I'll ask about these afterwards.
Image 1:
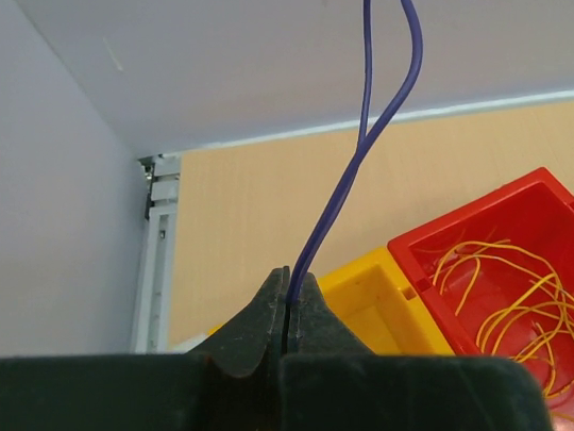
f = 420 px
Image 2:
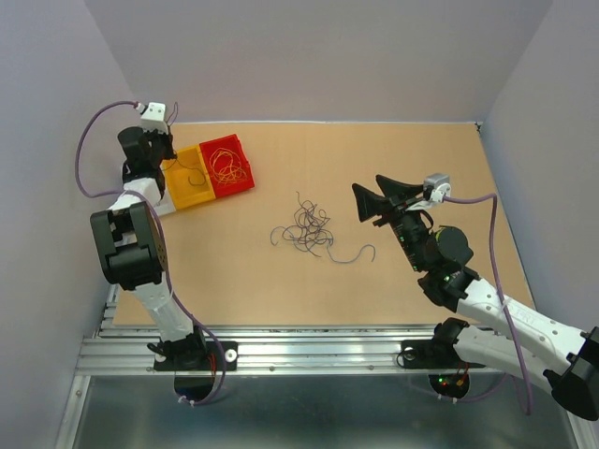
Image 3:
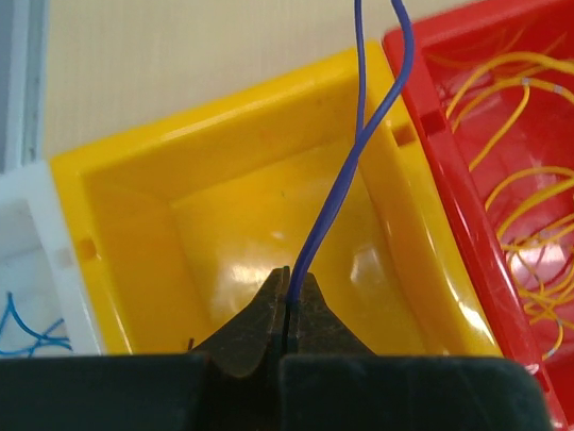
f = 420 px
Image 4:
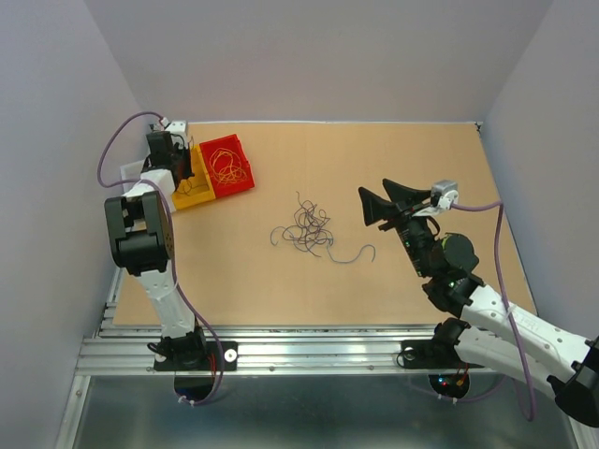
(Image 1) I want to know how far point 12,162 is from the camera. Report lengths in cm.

27.6

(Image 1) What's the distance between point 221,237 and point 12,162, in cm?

16.1

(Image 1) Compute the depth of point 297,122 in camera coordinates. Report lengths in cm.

41.6

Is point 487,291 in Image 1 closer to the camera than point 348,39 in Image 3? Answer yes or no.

No

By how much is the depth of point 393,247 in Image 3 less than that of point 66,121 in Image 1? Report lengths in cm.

15.3

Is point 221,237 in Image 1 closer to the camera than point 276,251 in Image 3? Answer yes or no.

No

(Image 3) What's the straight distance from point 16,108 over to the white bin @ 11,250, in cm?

11.3

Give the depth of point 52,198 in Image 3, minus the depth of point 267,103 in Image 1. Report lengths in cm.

-24.8

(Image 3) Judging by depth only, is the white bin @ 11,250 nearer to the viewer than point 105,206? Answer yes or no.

No

